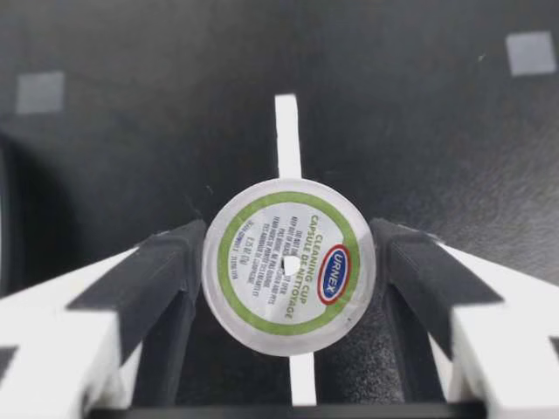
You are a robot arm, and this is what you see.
Query: distance the surface at [361, 60] and the surface at [438, 231]
Result: 80 millimeters.
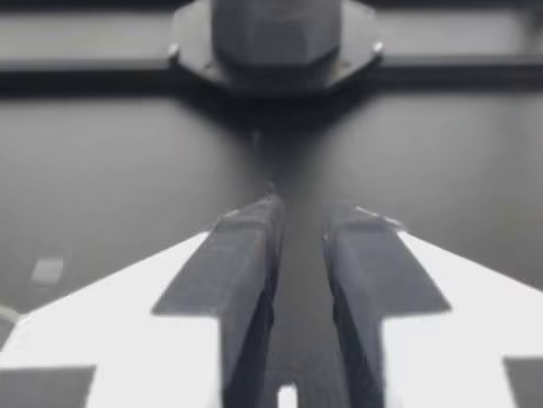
Query: distance the surface at [105, 230] and the surface at [96, 163]
Result: 79 millimeters.
